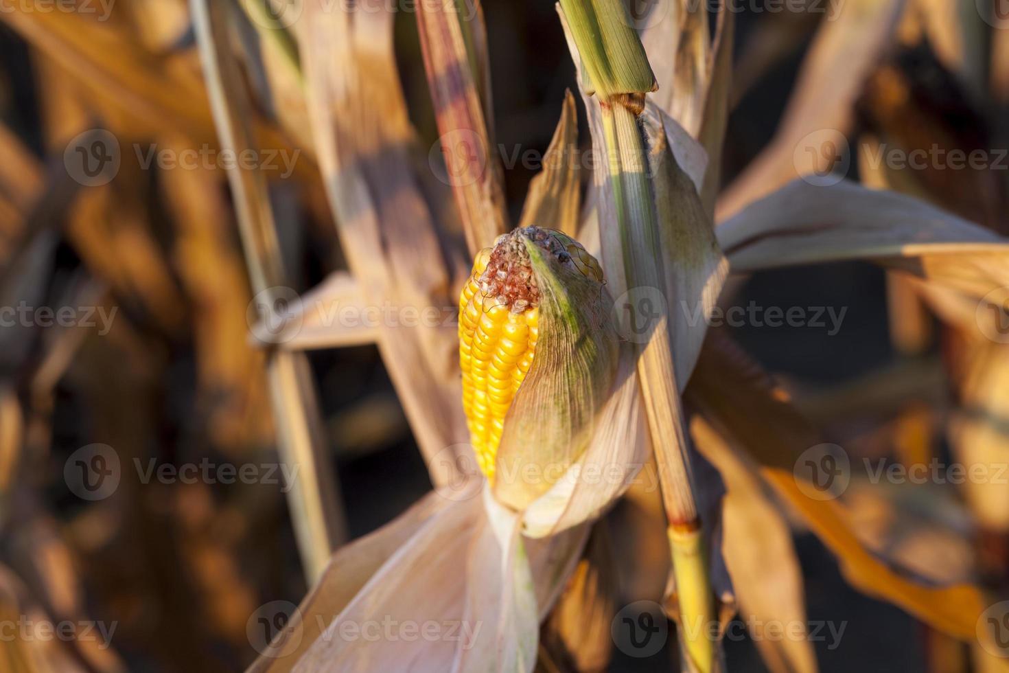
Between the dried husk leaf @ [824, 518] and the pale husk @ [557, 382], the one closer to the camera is the pale husk.
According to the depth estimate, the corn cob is 55.0 cm from the camera.
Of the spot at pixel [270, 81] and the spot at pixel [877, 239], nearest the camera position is the spot at pixel [877, 239].
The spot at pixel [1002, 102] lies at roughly 94.9 cm from the camera.
